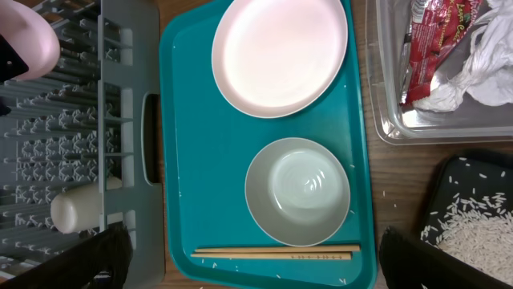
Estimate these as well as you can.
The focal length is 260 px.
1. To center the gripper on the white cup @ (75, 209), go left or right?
The side of the gripper that the white cup @ (75, 209) is on is the left.
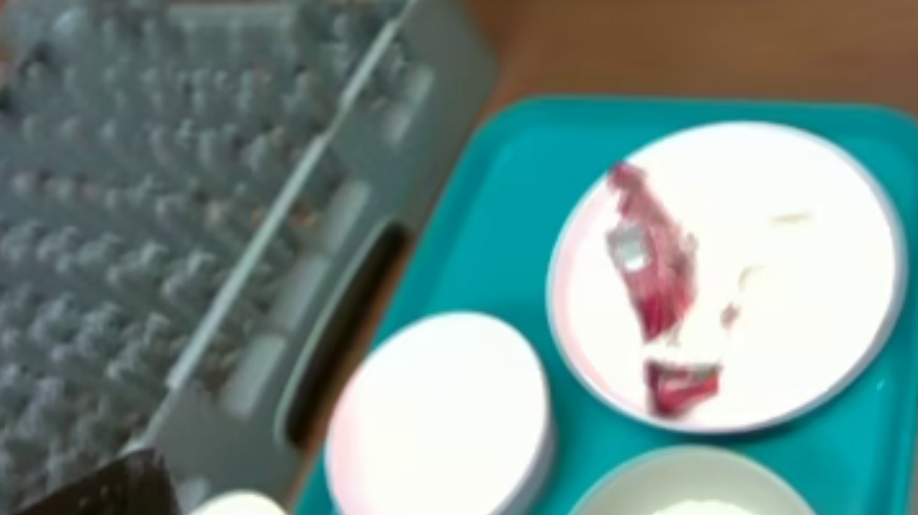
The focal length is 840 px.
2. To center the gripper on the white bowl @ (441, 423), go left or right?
The side of the gripper that the white bowl @ (441, 423) is on is the left.
